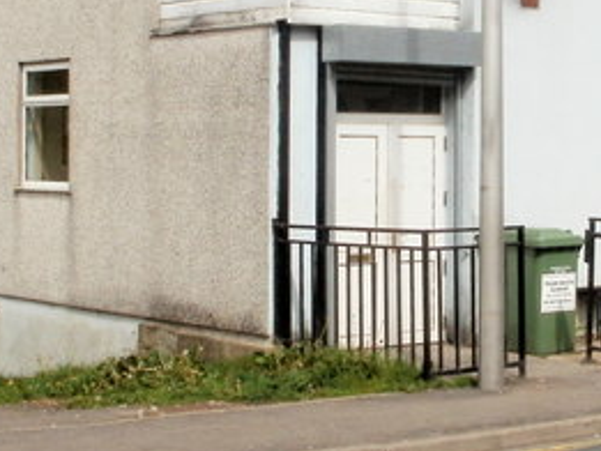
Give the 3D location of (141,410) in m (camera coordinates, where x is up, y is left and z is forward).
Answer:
(-1.47, 1.25, 12.95)

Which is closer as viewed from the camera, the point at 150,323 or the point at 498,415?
the point at 498,415

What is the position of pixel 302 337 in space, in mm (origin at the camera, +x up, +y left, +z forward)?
(-975, -24, 14095)

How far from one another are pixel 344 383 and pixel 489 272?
160cm

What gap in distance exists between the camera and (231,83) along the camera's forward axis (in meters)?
14.6

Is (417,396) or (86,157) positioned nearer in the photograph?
(417,396)

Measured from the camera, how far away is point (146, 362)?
14.8 metres

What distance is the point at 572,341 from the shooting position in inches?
591

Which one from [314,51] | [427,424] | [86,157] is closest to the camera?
[427,424]

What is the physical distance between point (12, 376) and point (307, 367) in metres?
5.75

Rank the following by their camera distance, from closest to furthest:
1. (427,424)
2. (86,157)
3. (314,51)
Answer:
(427,424) → (314,51) → (86,157)

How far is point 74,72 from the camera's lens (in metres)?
17.1

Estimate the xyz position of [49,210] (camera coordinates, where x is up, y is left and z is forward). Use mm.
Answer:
(169, 2713, 17684)

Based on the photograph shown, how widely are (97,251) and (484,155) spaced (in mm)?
5629

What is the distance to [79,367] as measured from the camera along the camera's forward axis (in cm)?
1648

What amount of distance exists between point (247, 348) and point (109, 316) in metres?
2.64

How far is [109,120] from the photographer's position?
16.5m

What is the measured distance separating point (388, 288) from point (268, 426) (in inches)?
100

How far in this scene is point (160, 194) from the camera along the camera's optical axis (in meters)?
15.6

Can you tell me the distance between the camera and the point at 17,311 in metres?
18.4

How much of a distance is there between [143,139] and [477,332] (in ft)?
14.0

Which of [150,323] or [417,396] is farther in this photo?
[150,323]

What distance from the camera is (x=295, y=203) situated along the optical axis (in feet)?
46.6
